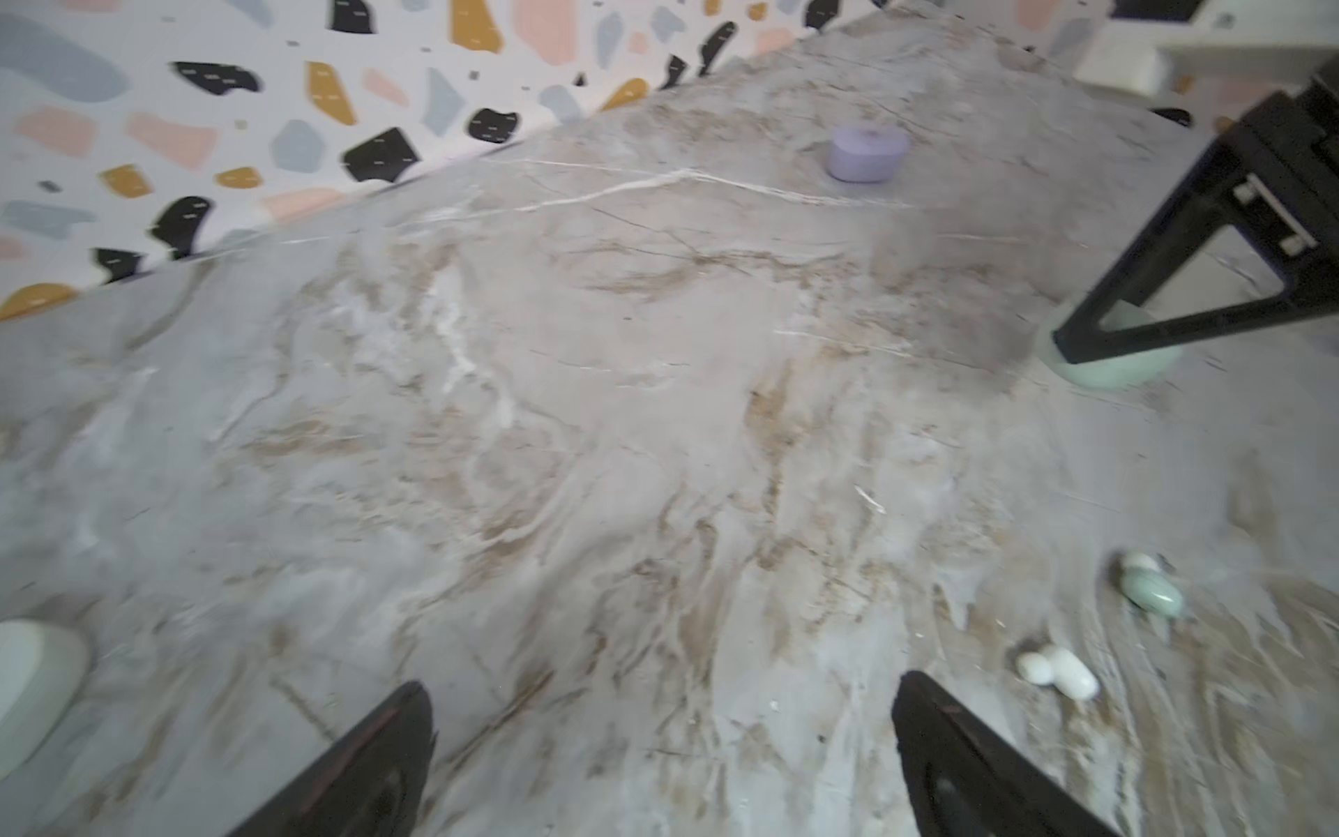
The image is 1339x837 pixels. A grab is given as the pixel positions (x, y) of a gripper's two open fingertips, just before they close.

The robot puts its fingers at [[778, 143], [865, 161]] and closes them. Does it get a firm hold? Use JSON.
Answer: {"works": false, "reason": "finger_hits_object"}

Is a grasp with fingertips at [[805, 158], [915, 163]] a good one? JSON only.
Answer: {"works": true}

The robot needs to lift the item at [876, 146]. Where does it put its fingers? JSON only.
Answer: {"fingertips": [[812, 165], [911, 165]]}

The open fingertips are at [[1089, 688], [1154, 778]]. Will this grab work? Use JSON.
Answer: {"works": false, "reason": "finger_hits_object"}

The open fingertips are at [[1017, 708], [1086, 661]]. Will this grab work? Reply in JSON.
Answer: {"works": true}

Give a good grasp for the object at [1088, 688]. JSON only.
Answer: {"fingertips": [[1022, 711], [1071, 646]]}

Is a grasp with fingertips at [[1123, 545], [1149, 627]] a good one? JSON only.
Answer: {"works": false, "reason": "slips"}

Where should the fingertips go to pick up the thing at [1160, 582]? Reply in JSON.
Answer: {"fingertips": [[1081, 533], [1206, 651]]}

